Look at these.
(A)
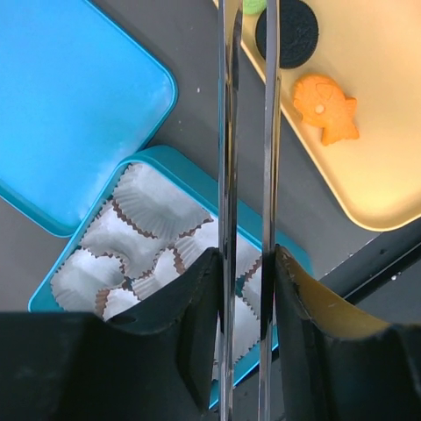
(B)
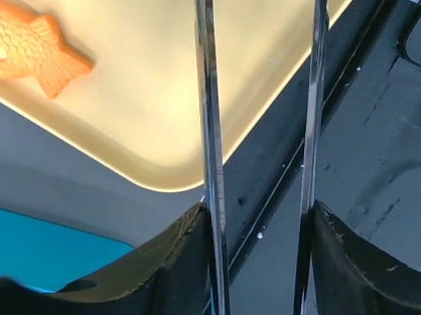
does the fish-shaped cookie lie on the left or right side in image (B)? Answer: left
